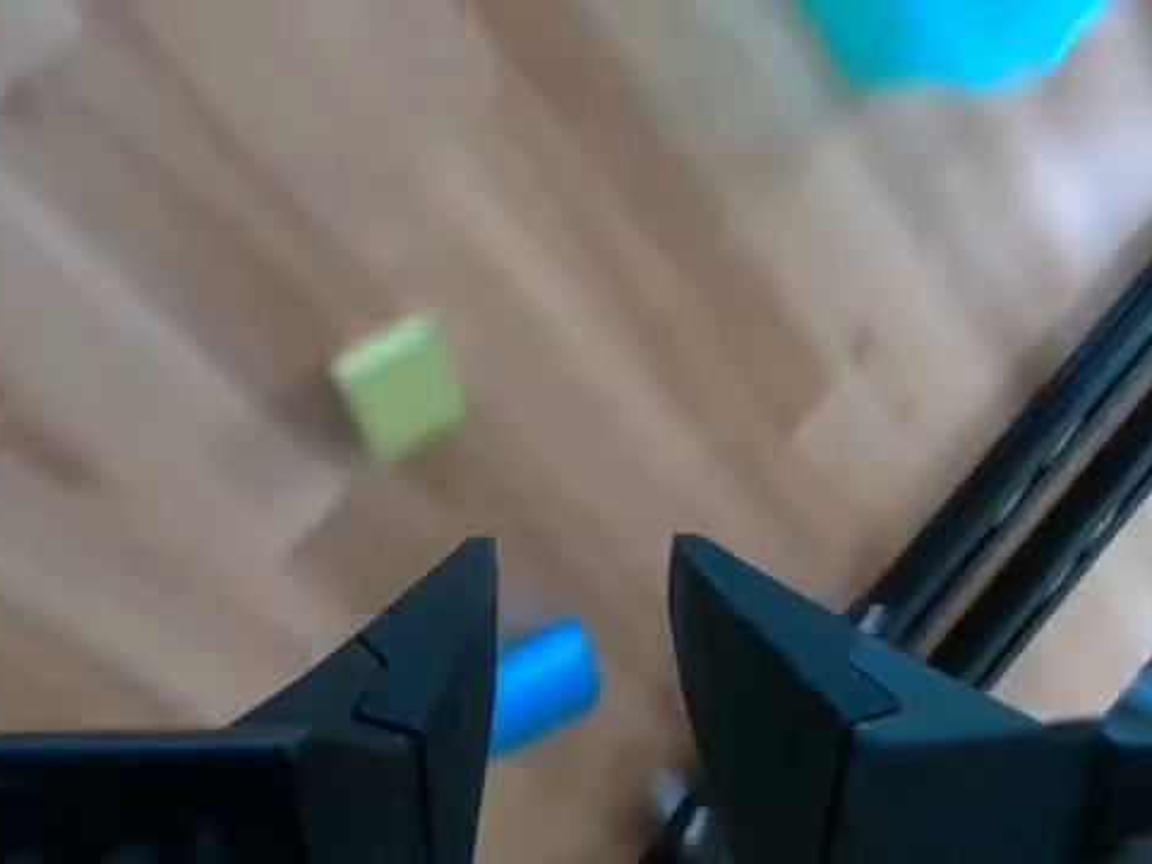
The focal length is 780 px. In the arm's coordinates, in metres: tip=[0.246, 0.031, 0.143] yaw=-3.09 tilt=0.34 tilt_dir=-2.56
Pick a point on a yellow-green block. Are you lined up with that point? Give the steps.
Yellow-green block: at (394, 380)
Where the gripper would land: (427, 418)
Gap right in the image ≈ -0.009 m
Gap up in the image ≈ 0.012 m
Image right, in the arm's axes = (cos(yaw), sin(yaw)) = (cos(-3.09), sin(-3.09)) = (-0.999, -0.052)
Image up, in the arm's axes = (-sin(yaw), cos(yaw)) = (0.052, -0.999)
Move = gap right × image right + gap up × image up = -0.009 × (-0.999, -0.052) + 0.012 × (0.052, -0.999) = (0.010, -0.012) m
Goal = tip + move = (0.246, 0.031) + (0.010, -0.012) = (0.256, 0.019) m
Distance to move = √(0.010² + (-0.012)²) = 0.016 m
Lined up (within 0.02 m)? 0.016 < 0.02, so yes
